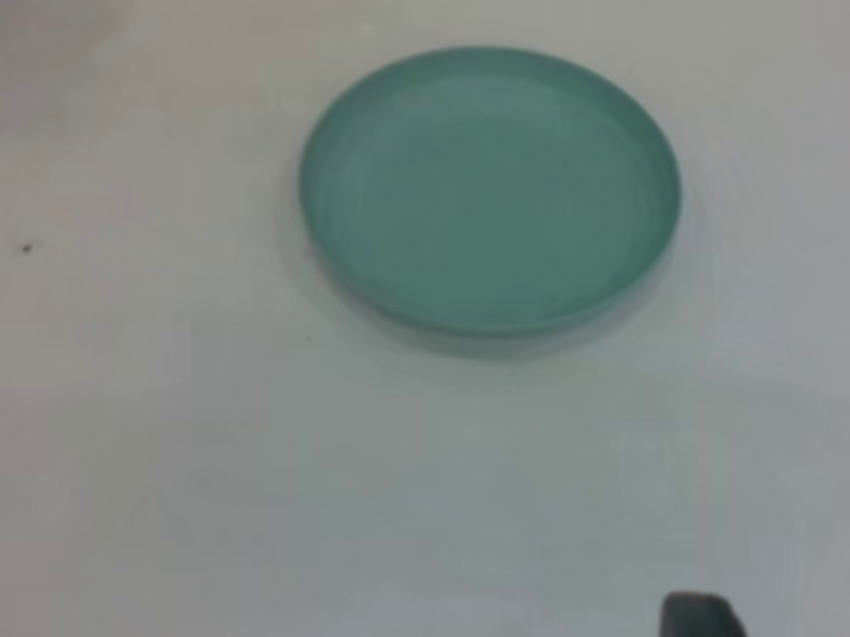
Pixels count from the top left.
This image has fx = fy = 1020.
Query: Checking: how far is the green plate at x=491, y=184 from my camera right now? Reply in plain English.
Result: The camera is 563 mm from the green plate at x=491, y=184.
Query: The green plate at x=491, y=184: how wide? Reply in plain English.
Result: Somewhere near 200 mm.
